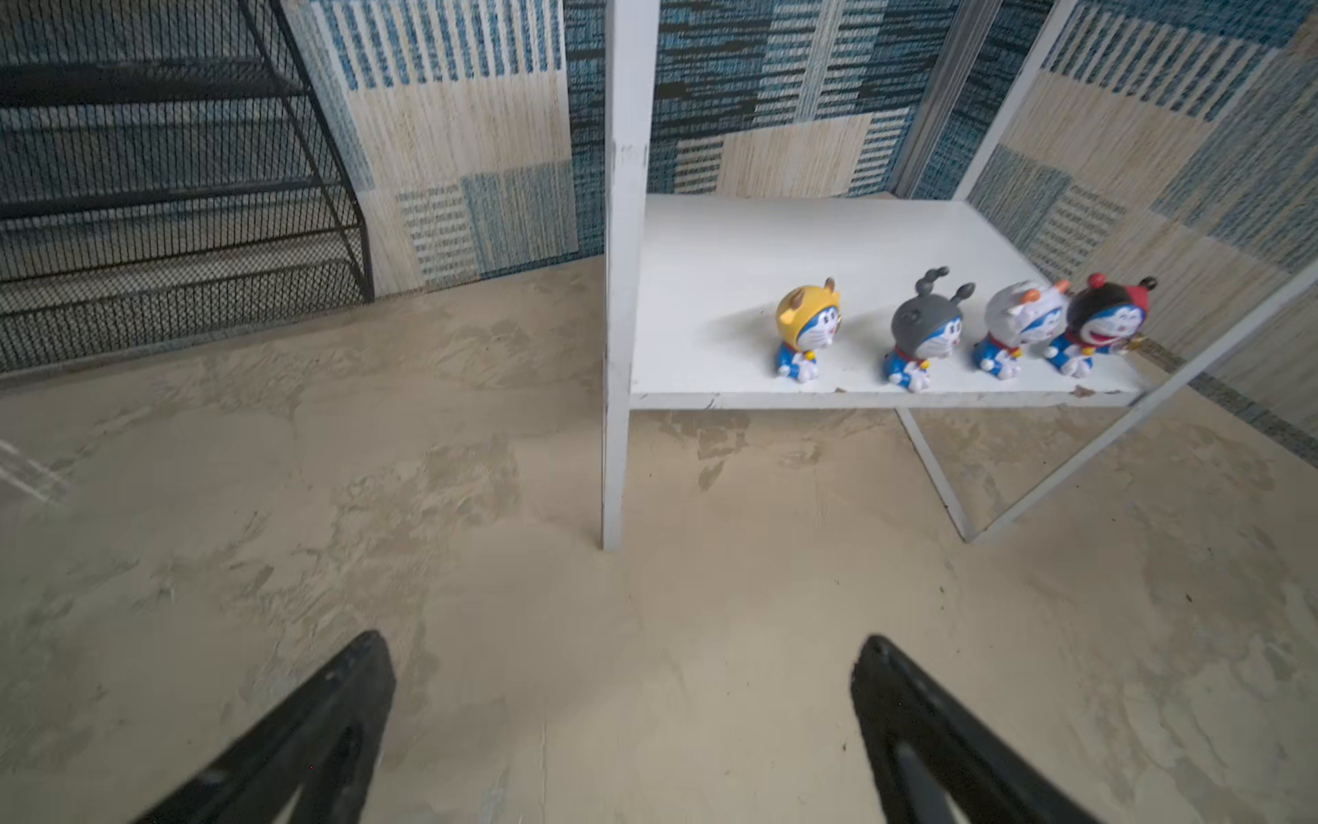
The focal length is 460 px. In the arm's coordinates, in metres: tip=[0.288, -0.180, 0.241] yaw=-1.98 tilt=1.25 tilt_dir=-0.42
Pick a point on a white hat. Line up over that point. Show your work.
White hat: at (1016, 325)
Spot straight below the gripper: (615, 805)
Gap right in the picture ≈ 0.191 m
Gap up in the picture ≈ 0.148 m
Picture right, in the arm's axes = (cos(yaw), sin(yaw)) = (cos(-1.98), sin(-1.98)) = (-0.398, -0.917)
Picture up, in the arm's axes = (-sin(yaw), cos(yaw)) = (0.917, -0.398)
Move = gap right × picture right + gap up × picture up = 0.191 × (-0.398, -0.917) + 0.148 × (0.917, -0.398) = (0.060, -0.234) m
Goal = tip + move = (0.288, -0.180) + (0.060, -0.234) = (0.348, -0.414) m
Distance to move = √(0.060² + (-0.234)²) = 0.242 m
Lined up before moving (within 0.02 m)? 0.242 ≥ 0.02, so no
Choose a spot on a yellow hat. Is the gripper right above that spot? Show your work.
Yellow hat: at (807, 332)
Spot straight below the gripper: (615, 805)
Gap right in the picture ≈ 0.084 m
Gap up in the picture ≈ 0.140 m
Picture right, in the arm's axes = (cos(yaw), sin(yaw)) = (cos(-1.98), sin(-1.98)) = (-0.398, -0.917)
Picture up, in the arm's axes = (-sin(yaw), cos(yaw)) = (0.917, -0.398)
Move = gap right × picture right + gap up × picture up = 0.084 × (-0.398, -0.917) + 0.140 × (0.917, -0.398) = (0.095, -0.133) m
Goal = tip + move = (0.288, -0.180) + (0.095, -0.133) = (0.383, -0.313) m
Distance to move = √(0.095² + (-0.133)²) = 0.163 m
Lined up (within 0.02 m)? 0.163 ≥ 0.02, so no
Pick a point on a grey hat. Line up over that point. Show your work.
Grey hat: at (924, 332)
Spot straight below the gripper: (615, 805)
Gap right in the picture ≈ 0.139 m
Gap up in the picture ≈ 0.139 m
Picture right, in the arm's axes = (cos(yaw), sin(yaw)) = (cos(-1.98), sin(-1.98)) = (-0.398, -0.917)
Picture up, in the arm's axes = (-sin(yaw), cos(yaw)) = (0.917, -0.398)
Move = gap right × picture right + gap up × picture up = 0.139 × (-0.398, -0.917) + 0.139 × (0.917, -0.398) = (0.072, -0.183) m
Goal = tip + move = (0.288, -0.180) + (0.072, -0.183) = (0.360, -0.363) m
Distance to move = √(0.072² + (-0.183)²) = 0.197 m
Lined up before moving (within 0.02 m)? 0.197 ≥ 0.02, so no
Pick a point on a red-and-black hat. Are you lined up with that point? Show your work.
Red-and-black hat: at (1089, 301)
Spot straight below the gripper: (615, 805)
Gap right in the picture ≈ 0.234 m
Gap up in the picture ≈ 0.162 m
Picture right, in the arm's axes = (cos(yaw), sin(yaw)) = (cos(-1.98), sin(-1.98)) = (-0.398, -0.917)
Picture up, in the arm's axes = (-sin(yaw), cos(yaw)) = (0.917, -0.398)
Move = gap right × picture right + gap up × picture up = 0.234 × (-0.398, -0.917) + 0.162 × (0.917, -0.398) = (0.055, -0.279) m
Goal = tip + move = (0.288, -0.180) + (0.055, -0.279) = (0.343, -0.459) m
Distance to move = √(0.055² + (-0.279)²) = 0.284 m
Lined up (within 0.02 m)? 0.284 ≥ 0.02, so no
